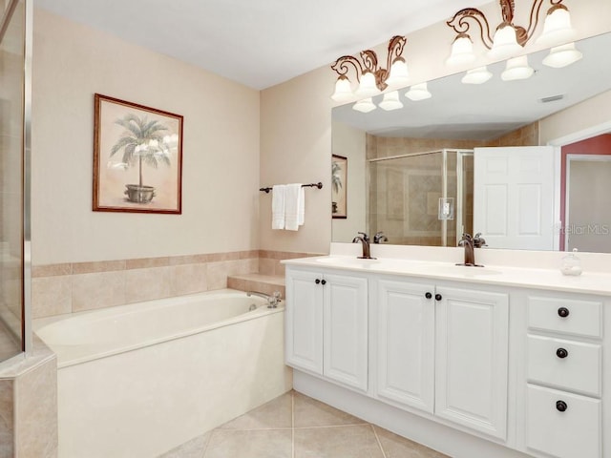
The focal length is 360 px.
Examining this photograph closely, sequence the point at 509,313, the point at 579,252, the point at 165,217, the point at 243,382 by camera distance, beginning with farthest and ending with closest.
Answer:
the point at 165,217 > the point at 243,382 > the point at 579,252 > the point at 509,313

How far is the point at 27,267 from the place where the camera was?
1.30 m

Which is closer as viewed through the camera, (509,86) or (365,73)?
(509,86)

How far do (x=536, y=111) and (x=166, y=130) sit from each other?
241 centimetres

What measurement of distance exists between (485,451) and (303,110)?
2.60 meters

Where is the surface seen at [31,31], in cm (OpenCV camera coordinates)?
(-103, -74, 133)

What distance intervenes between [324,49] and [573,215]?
190cm

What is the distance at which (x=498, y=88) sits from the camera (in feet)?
6.64

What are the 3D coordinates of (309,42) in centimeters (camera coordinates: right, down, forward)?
(3, -131, 249)

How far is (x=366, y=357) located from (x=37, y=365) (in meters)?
1.50

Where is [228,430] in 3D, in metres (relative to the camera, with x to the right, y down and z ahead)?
(-0.43, 1.13, 1.98)

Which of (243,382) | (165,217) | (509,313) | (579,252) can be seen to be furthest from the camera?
(165,217)

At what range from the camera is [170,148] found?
2699 millimetres

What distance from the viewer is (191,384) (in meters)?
1.90

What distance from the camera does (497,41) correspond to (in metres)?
1.90

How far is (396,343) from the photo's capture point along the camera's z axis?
186 centimetres

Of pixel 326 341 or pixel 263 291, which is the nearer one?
pixel 326 341

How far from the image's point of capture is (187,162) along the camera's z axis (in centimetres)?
282

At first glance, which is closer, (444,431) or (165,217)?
(444,431)

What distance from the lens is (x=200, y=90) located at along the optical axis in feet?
9.55

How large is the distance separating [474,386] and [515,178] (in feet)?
3.67

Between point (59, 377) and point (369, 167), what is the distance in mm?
2132

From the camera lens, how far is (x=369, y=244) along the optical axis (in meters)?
2.56
